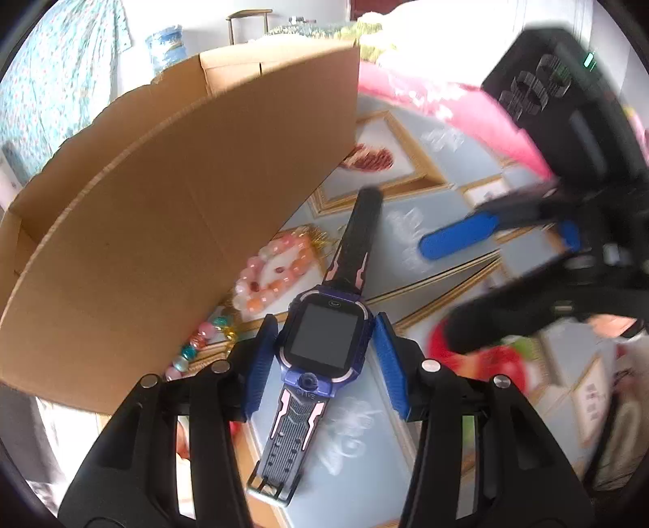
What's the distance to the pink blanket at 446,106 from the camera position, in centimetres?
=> 21.9
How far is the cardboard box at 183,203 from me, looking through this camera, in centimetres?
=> 7.9
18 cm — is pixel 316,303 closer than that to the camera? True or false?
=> true
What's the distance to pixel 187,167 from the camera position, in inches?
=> 2.9
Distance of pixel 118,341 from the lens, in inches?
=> 2.8
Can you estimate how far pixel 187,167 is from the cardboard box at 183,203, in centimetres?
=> 1.4
